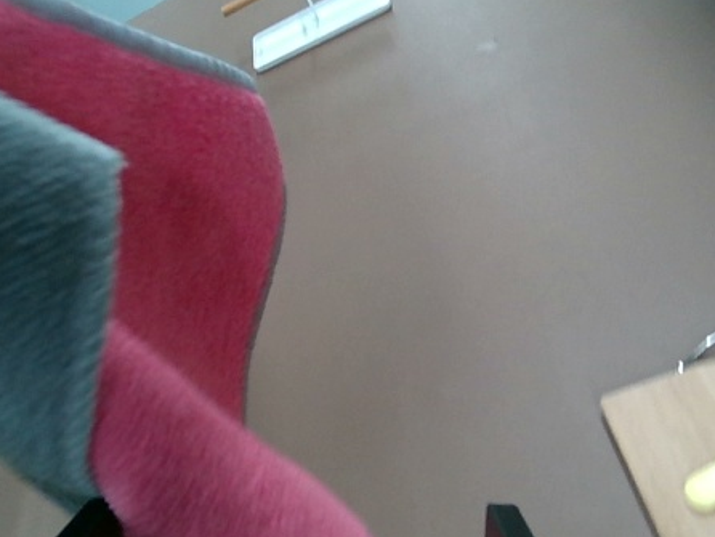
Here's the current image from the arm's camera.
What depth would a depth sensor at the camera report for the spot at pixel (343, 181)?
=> 75.0 centimetres.
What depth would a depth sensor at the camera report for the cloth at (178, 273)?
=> 15.3 centimetres.
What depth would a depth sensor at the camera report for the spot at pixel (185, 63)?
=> 15.0 centimetres.
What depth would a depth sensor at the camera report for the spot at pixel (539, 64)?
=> 72.5 centimetres.
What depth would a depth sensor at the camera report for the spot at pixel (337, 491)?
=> 52.5 centimetres.
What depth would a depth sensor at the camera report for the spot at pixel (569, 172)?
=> 61.7 centimetres.
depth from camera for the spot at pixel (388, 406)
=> 55.2 centimetres.
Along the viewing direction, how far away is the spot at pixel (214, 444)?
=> 12.5 centimetres.
